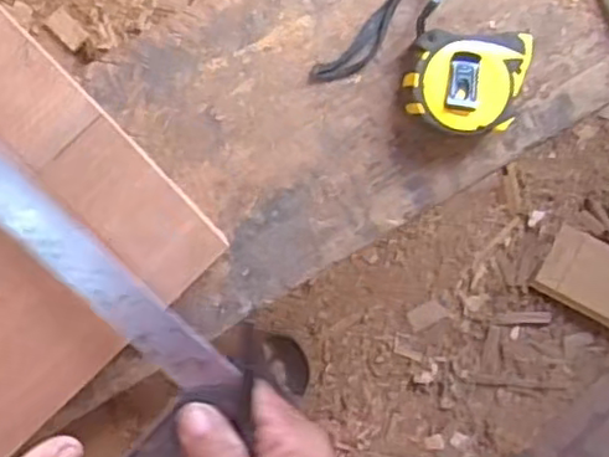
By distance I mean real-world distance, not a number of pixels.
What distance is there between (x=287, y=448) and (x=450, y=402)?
804mm

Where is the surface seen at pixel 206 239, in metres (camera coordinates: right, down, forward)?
(-0.057, 0.006, 0.444)

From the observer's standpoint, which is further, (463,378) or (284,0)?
(463,378)

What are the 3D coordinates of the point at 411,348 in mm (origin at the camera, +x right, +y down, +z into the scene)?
(155, 174, 1134)

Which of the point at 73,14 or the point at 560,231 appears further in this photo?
the point at 560,231

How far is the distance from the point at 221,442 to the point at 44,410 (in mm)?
111

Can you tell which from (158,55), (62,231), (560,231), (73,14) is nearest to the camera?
(62,231)

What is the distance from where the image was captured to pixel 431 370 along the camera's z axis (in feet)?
3.735

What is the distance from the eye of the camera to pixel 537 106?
492 millimetres

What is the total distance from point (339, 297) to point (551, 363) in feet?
1.085

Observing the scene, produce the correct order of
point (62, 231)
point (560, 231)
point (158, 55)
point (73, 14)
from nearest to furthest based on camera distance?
1. point (62, 231)
2. point (158, 55)
3. point (73, 14)
4. point (560, 231)

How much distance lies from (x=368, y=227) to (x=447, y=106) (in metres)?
0.092

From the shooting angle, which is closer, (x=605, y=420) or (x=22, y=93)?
(x=22, y=93)

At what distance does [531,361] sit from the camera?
1148 mm

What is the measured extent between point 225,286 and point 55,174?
0.409ft

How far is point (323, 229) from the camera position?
48.5 cm

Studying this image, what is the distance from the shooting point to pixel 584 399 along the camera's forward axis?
3.750 feet

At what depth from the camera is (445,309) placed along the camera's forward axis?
1124mm

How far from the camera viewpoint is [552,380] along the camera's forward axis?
45.41 inches

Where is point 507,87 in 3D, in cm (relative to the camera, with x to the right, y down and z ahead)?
(12.1, -8.4, 45.6)

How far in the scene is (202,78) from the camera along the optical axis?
467 millimetres

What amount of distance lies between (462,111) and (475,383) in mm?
779

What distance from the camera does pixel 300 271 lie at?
489mm
